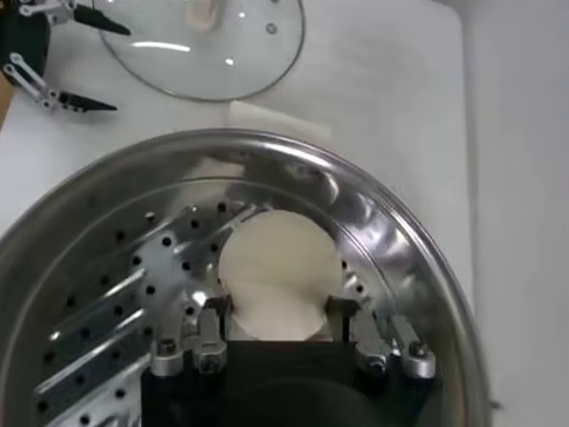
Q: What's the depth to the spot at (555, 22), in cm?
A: 44.3 centimetres from the camera.
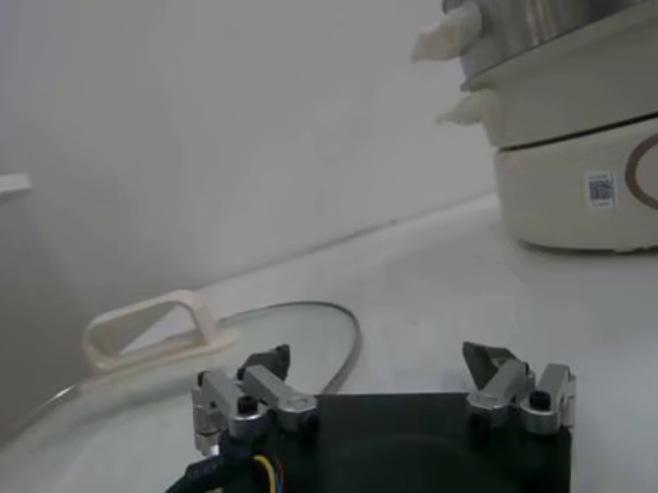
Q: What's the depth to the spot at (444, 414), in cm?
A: 15.7 centimetres from the camera.
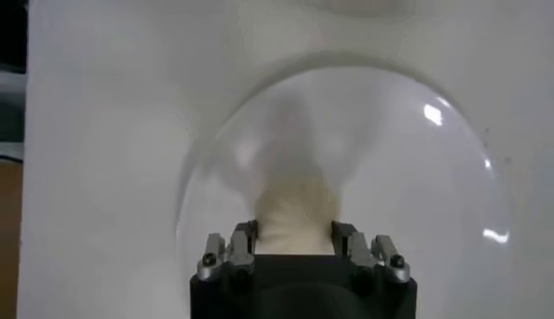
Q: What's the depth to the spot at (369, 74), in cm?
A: 26.2 centimetres from the camera.
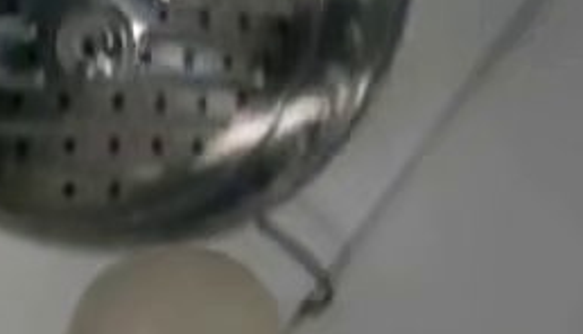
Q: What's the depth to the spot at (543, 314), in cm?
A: 77.3 centimetres from the camera.
